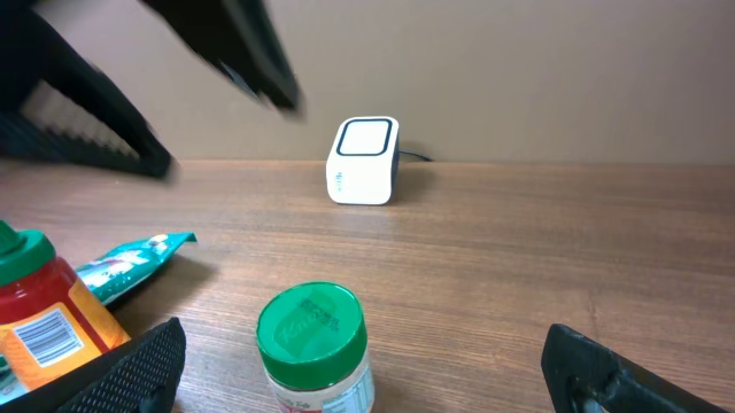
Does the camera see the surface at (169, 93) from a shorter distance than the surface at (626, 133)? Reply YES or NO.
NO
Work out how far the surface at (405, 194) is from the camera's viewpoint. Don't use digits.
Fifty-four centimetres
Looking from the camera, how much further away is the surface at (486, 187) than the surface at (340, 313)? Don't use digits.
Thirty-one centimetres
